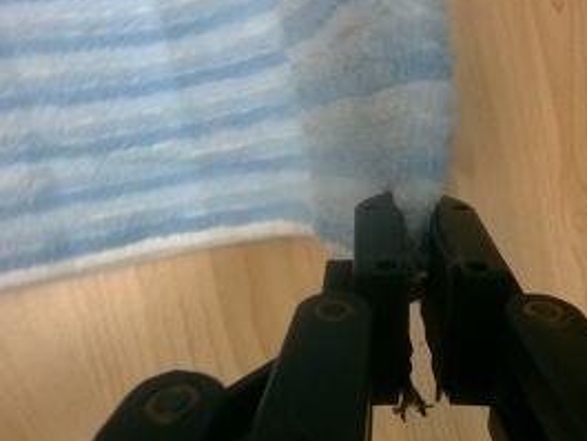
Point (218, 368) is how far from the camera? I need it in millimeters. 217 millimeters.
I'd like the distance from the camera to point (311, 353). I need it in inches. 2.5 inches.
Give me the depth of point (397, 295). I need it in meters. 0.078 meters.
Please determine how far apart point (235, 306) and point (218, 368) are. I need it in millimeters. 29 millimeters.
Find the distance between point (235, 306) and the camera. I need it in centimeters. 21.5 centimeters.
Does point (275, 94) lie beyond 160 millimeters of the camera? Yes.
